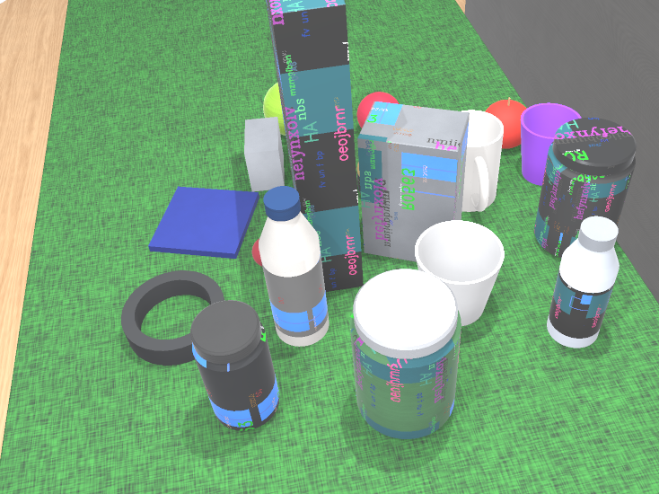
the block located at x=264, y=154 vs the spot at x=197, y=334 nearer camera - the spot at x=197, y=334
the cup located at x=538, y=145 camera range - 78.7 cm
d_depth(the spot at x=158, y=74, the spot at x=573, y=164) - 40.0 cm
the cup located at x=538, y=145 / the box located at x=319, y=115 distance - 31.2 cm
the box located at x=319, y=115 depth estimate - 58.7 cm
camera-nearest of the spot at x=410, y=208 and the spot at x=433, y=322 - the spot at x=433, y=322
